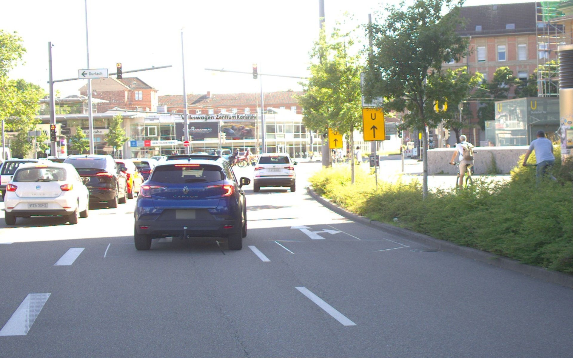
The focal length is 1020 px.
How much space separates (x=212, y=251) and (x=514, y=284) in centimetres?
614

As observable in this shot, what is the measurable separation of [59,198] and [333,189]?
14.0 meters

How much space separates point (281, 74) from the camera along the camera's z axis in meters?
52.7

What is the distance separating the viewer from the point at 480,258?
1521 cm

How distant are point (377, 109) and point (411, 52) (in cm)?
746

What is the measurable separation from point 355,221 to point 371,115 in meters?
4.04

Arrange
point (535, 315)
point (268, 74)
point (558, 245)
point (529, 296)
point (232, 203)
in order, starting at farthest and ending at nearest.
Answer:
1. point (268, 74)
2. point (232, 203)
3. point (558, 245)
4. point (529, 296)
5. point (535, 315)

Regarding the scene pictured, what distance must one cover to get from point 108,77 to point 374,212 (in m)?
28.8

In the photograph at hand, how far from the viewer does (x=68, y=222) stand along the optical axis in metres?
24.1

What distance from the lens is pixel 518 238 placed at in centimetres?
1346

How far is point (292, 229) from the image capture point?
21588mm

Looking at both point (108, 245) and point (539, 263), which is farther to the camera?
point (108, 245)

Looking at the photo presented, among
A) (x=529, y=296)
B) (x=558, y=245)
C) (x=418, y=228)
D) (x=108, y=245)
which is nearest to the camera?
(x=529, y=296)

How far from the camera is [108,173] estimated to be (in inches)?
1191

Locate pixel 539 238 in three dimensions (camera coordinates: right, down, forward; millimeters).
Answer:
(3145, 776, 12615)

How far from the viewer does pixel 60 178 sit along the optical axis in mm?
23463

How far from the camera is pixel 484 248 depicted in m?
15.7

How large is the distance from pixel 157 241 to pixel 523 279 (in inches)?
263

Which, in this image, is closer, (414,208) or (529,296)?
(529,296)

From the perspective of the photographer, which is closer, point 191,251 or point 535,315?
point 535,315

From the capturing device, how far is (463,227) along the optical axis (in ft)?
53.0

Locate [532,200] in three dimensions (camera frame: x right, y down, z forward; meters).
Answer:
(3.58, 0.36, 14.73)

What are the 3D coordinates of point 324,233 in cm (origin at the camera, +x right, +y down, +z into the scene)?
(78, 115, 2019)
